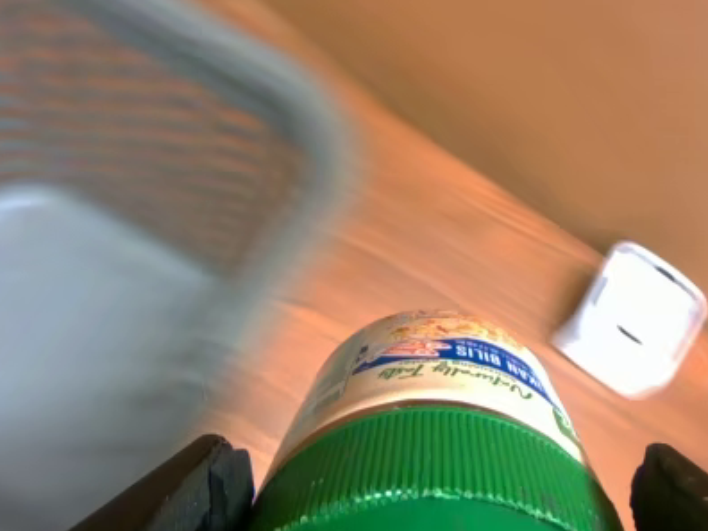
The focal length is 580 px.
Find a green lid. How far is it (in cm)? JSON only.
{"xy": [433, 496], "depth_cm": 7.3}
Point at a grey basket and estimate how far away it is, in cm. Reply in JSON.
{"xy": [102, 149], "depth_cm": 43.9}
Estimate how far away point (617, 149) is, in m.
0.601
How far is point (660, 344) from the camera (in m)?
0.596
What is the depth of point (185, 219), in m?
0.488
